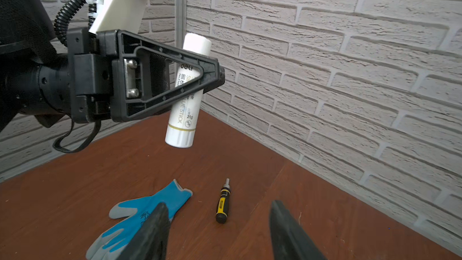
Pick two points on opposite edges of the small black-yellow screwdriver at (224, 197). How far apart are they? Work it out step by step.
Physical span ≈ 11.3 cm
Edge pixels: (220, 223), (228, 178)
Span in pixels = √((228 - 220)² + (223 - 178)²) = 46 px
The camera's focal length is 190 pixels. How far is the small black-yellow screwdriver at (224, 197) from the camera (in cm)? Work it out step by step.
Distance = focal length × physical span / span in pixels = 190 × 11.3 / 46 = 46.7 cm
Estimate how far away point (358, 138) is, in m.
0.54
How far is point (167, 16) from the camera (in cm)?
77.9
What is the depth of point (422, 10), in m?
0.40
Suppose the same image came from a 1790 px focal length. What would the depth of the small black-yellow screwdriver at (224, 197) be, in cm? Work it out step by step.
Distance = focal length × physical span / span in pixels = 1790 × 11.3 / 46 = 439.7 cm
